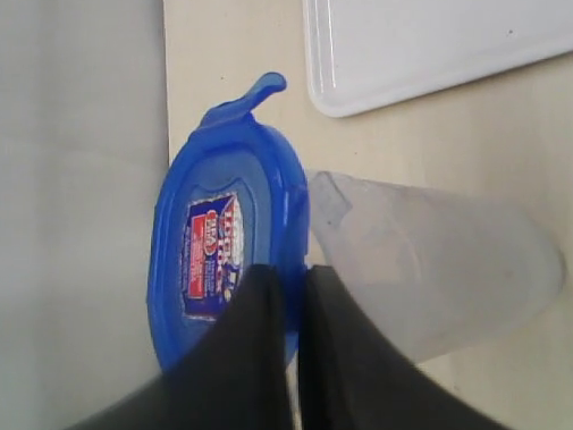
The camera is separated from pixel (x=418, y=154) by 33.3 cm.
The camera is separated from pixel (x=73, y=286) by 49.0 cm.
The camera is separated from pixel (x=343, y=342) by 8.7 cm.
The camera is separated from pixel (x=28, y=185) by 47.6 cm.
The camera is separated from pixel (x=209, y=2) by 50.8 cm.
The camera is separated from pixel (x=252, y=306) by 9.9 cm.
